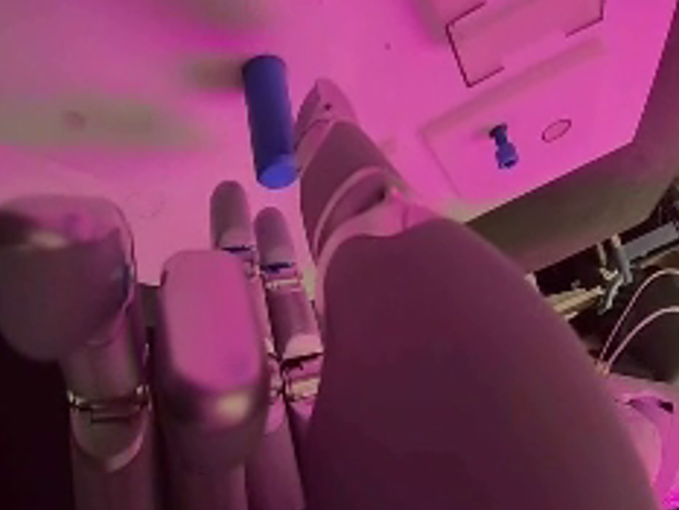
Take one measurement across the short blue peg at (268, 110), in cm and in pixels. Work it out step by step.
Actual span ≈ 4.4 cm
Opposite edges: (260, 55), (280, 188)
Span in pixels = √((280 − 260)² + (188 − 55)²) = 134 px
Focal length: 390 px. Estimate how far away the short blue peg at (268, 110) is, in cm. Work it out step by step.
Depth = focal length × actual span ÷ span in pixels = 390 × 4.4 ÷ 134 = 12.8 cm
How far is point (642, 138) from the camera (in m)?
0.304
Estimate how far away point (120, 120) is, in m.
0.139
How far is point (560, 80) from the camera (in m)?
0.195
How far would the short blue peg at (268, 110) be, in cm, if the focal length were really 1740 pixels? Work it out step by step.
Depth = focal length × actual span ÷ span in pixels = 1740 × 4.4 ÷ 134 = 57.1 cm
